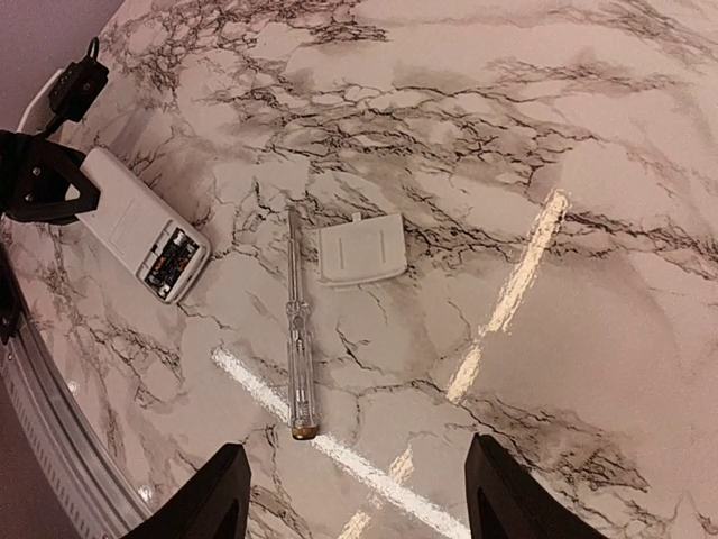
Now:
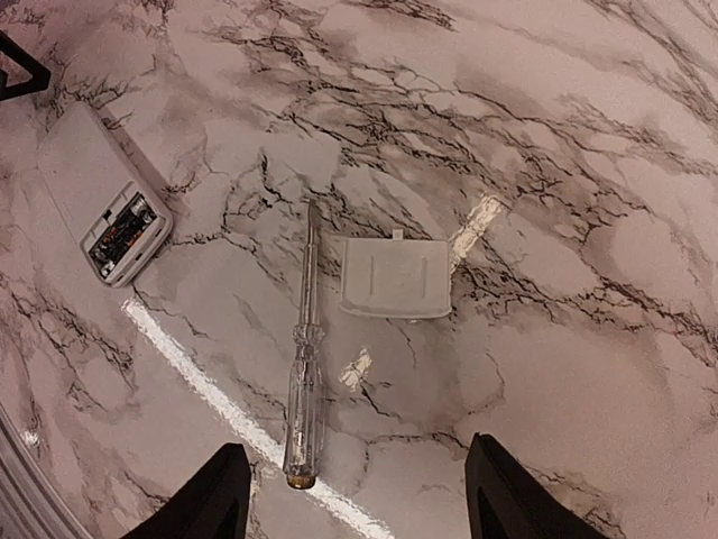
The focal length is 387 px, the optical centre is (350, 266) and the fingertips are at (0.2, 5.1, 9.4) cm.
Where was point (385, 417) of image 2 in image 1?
[368, 371]
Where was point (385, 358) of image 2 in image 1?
[361, 319]
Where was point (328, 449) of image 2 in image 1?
[325, 406]
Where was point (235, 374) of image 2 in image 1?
[251, 353]
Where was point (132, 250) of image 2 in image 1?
[184, 274]
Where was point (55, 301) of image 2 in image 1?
[122, 326]
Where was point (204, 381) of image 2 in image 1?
[230, 363]
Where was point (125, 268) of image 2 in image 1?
[179, 289]
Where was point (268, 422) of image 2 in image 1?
[278, 389]
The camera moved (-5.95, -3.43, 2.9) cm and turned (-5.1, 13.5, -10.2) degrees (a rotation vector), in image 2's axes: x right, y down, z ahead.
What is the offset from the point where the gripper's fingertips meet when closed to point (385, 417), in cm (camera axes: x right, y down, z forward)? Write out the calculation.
In image 1: (368, 371)
Lens distortion: small
Without the rotation = (368, 371) rotated by (5.1, -13.5, 10.2) degrees = (261, 330)
Parallax in x = 261 − 385 = -124 px
Pixels from centre = 261 − 350 = -89 px
Depth = (focal length × move right − pixels from centre × move ahead) / parallax = (387 × (-5.95) − (-89) × 2.9) / (-124) = (-2302.65 − (-258.1)) / (-124) = -2044.55 / (-124) = 16.5 cm
Right of the camera ≈ 1.6 cm
Down from the camera ≈ 6.8 cm
Offset = (right, down, depth) − fingertips = (1.6, 6.8, 16.5) − (0.2, 5.1, 9.4) = (1.4, 1.7, 7.1) cm
If I closed now, would that point be between the fingertips? no
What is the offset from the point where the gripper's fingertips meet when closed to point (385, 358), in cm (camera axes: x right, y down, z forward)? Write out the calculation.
In image 1: (361, 319)
Lens distortion: small
Without the rotation = (361, 319) rotated by (5.1, -13.5, 10.2) degrees = (263, 278)
Parallax in x = 263 − 385 = -122 px
Pixels from centre = 263 − 350 = -87 px
Depth = (focal length × move right − pixels from centre × move ahead) / parallax = (387 × (-5.95) − (-87) × 2.9) / (-122) = (-2302.65 − (-252.3)) / (-122) = -2050.35 / (-122) = 16.8 cm
Right of the camera = (x − centre x) × depth / focal length = (385 − 350) × 16.8 / 387 = 1.5 cm
Down from the camera = (y − centre y) × depth / focal length = (358 − 266) × 16.8 / 387 = 4.0 cm
Offset = (right, down, depth) − fingertips = (1.5, 4.0, 16.8) − (0.2, 5.1, 9.4) = (1.3, -1.1, 7.4) cm
If I closed now, would that point be between the fingertips? no
